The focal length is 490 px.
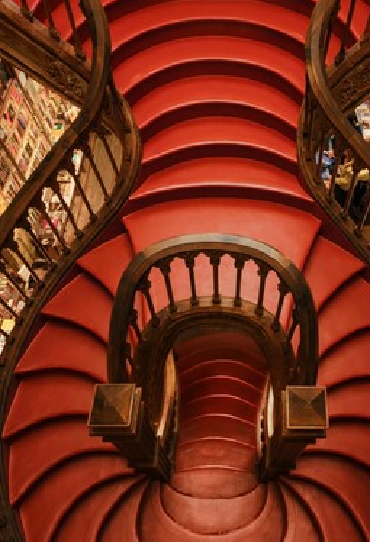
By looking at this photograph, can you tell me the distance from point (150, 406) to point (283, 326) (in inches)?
40.1

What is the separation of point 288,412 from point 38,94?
18.7 feet

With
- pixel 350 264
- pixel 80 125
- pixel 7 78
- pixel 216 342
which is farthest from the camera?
pixel 7 78

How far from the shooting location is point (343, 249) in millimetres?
3603

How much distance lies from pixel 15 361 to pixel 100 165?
427 centimetres

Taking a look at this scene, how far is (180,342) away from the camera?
155 inches

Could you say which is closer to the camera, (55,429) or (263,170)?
(55,429)

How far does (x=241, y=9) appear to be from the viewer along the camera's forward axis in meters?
4.22

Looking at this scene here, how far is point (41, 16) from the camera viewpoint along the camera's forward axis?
4.16 meters

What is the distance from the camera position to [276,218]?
3.62 metres

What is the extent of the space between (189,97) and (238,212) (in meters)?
1.12

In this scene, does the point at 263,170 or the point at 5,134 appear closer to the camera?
the point at 263,170

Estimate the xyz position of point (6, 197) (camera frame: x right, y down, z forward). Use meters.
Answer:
(-2.17, -0.91, 6.02)

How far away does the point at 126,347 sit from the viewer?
2614 millimetres

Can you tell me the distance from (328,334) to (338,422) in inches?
22.5

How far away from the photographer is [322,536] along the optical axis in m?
2.95

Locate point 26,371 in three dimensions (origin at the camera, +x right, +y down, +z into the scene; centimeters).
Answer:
(-103, 65, 329)

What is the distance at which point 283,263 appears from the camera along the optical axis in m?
2.57

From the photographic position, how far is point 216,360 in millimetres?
4477

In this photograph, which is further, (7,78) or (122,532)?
(7,78)

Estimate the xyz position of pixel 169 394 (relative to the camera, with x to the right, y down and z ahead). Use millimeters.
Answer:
(-121, 994, 3997)

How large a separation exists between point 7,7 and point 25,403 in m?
2.76

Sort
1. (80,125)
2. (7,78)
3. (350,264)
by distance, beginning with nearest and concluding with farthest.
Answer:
(80,125) < (350,264) < (7,78)
